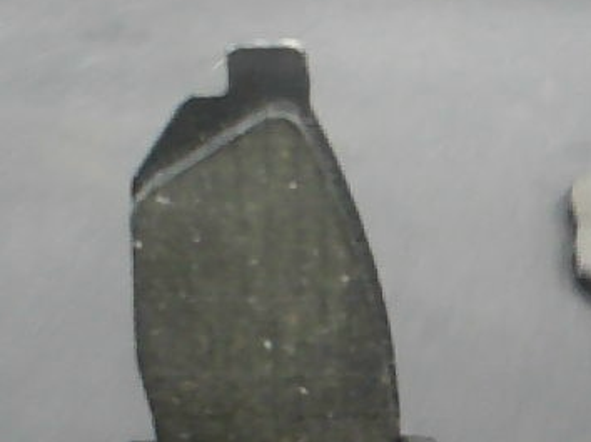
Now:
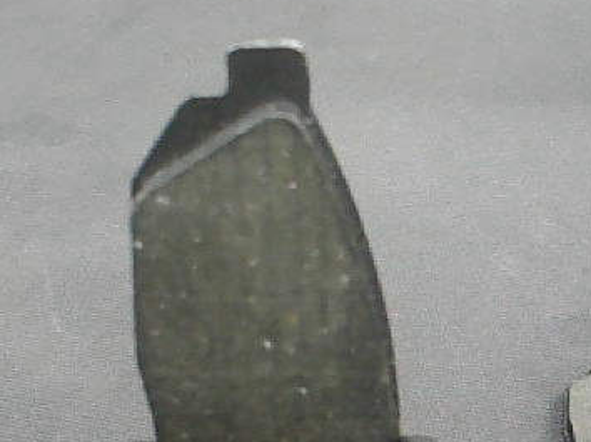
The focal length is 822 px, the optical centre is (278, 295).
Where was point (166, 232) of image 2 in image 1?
moved
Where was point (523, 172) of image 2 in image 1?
[531, 51]
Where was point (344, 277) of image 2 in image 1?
moved
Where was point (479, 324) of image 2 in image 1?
[499, 153]
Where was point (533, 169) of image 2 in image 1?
[539, 49]
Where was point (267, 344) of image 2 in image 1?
moved
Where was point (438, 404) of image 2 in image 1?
[468, 204]
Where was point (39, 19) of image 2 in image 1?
out of view
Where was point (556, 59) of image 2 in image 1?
out of view
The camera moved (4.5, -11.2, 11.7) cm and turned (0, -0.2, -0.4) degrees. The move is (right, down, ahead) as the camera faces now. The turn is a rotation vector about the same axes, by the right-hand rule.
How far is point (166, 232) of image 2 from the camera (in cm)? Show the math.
Same point in image 1: it moved, so can't triangulate
Estimated depth ≈ 10.8 cm
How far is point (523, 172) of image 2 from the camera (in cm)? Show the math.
Same point in image 1: (531, 51)
Lens distortion: small
Without the rotation = (531, 51) rotated by (0, 0.2, 0.4) degrees = (536, 53)
Disparity in y = 53 - 172 = -119 px
Pixels from centre = 53 - 295 = -242 px
Depth = (focal length × move down - pixels from centre × move ahead) / disparity = (822 × (-11.2) - (-242) × 11.7) / (-119) = (-9206.4 - (-2831.4)) / (-119) = -6375 / (-119) = 53.6 cm
